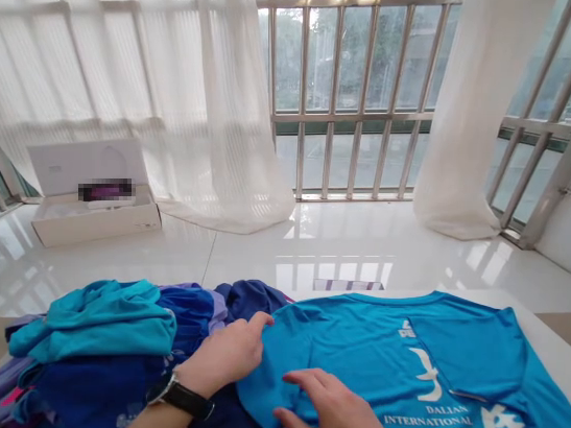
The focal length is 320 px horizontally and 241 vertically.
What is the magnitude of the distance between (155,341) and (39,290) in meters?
1.594

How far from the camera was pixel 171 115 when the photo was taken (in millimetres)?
1022

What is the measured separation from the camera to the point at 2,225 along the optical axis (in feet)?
4.011

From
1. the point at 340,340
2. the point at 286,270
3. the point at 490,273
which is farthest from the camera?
the point at 286,270

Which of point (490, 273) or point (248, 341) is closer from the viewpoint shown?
point (248, 341)

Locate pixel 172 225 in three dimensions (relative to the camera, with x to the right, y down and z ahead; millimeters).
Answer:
(-472, 61, 1319)

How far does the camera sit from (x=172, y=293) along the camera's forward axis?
1.722ft

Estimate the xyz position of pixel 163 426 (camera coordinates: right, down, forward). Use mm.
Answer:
(-115, 260, 309)

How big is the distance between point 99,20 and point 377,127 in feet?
3.178

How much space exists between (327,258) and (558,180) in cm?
91.6

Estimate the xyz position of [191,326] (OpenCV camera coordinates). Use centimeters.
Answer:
(-13.5, 21.0, 46.3)

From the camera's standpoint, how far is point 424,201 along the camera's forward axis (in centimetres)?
113.2

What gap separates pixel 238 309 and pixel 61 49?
110.5 cm

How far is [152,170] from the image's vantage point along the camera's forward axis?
3.865ft

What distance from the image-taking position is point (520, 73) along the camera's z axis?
89.0 centimetres

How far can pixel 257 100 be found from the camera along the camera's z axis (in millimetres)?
989

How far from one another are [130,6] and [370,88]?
0.780 m

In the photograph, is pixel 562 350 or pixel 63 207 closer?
pixel 562 350

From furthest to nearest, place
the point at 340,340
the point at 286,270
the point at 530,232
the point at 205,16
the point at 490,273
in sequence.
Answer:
1. the point at 286,270
2. the point at 490,273
3. the point at 530,232
4. the point at 205,16
5. the point at 340,340

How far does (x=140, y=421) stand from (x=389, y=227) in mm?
1233

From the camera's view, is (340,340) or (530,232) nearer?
(340,340)

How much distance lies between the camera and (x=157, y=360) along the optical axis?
399 mm

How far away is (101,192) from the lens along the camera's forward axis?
3.307 ft
